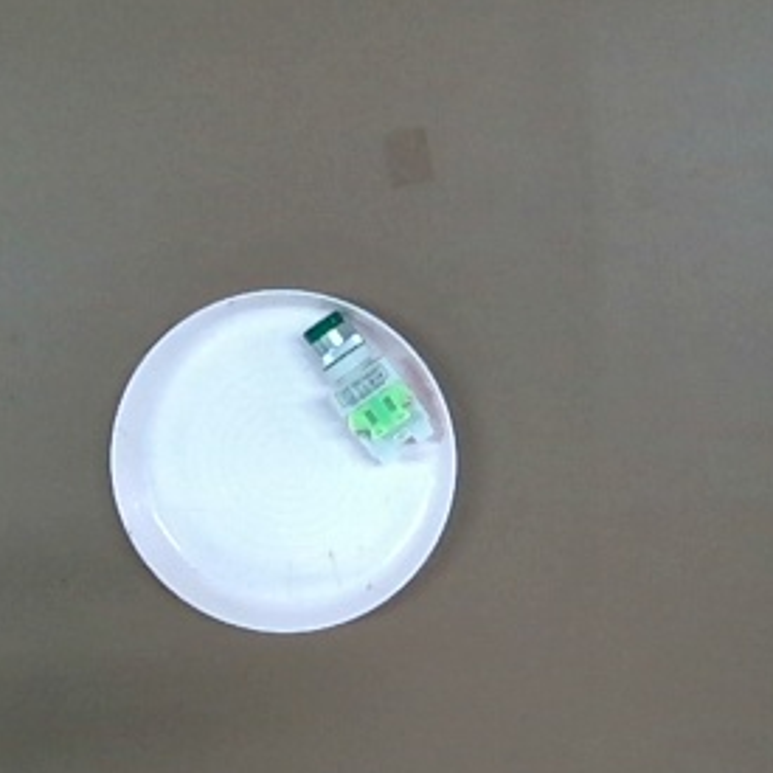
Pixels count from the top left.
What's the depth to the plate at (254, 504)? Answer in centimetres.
around 59.9 cm
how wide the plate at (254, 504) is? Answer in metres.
around 0.186 m
